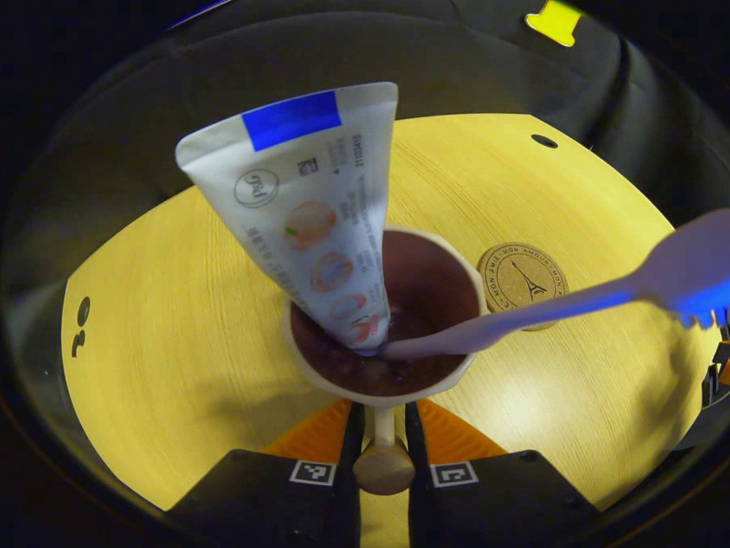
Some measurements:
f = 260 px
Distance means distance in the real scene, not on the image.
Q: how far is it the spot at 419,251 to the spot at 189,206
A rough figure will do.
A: ~0.32 meters.
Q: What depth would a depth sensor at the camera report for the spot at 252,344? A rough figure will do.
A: ~0.18 meters.
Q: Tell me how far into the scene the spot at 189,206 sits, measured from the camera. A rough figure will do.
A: ~0.27 meters.
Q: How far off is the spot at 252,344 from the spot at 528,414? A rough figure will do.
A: ~0.22 meters.
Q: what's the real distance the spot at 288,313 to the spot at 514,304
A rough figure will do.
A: ~0.17 meters.
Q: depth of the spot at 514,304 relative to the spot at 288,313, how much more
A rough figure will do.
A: ~0.09 meters.
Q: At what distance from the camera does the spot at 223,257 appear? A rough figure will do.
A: ~0.22 meters.
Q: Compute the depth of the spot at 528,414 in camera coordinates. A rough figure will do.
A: ~0.14 meters.
